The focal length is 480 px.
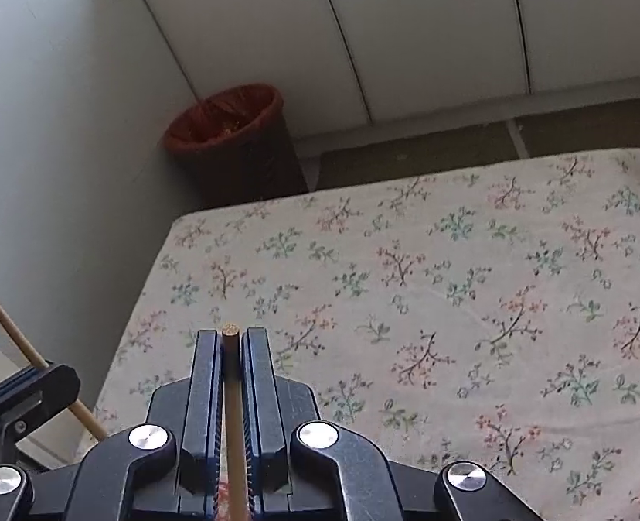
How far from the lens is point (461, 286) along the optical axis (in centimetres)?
44.4

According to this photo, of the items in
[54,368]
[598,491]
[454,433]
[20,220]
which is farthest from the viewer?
[20,220]

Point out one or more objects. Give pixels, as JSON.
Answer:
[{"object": "chopstick", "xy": [231, 443]}]

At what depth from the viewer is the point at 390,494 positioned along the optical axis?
0.070 m

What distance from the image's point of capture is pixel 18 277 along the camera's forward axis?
1.844 ft

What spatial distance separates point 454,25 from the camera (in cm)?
90.0

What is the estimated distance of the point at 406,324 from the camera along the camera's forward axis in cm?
43.6

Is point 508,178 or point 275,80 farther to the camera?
point 275,80

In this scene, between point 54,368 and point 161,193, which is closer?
point 54,368

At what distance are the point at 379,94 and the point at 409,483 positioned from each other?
41.85 inches

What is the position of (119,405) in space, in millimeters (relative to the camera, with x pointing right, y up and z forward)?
(-206, -157, 456)

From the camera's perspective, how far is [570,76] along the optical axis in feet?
3.118

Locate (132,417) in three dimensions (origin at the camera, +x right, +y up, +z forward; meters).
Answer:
(-0.185, -0.165, 0.443)

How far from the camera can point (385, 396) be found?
0.393 m

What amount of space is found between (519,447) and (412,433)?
0.089 m

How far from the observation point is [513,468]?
31.7 centimetres

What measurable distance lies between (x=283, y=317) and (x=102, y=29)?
26.86 inches

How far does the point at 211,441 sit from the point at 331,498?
0.024 m
